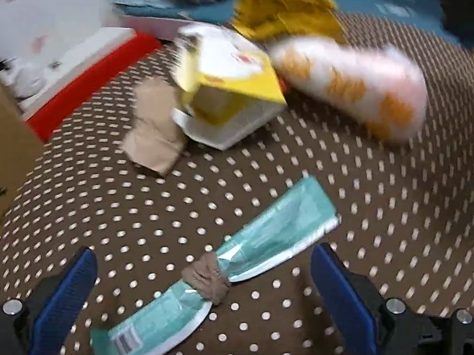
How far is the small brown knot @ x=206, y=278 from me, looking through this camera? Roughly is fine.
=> Approximately 12 centimetres
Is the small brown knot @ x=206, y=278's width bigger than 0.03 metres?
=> No
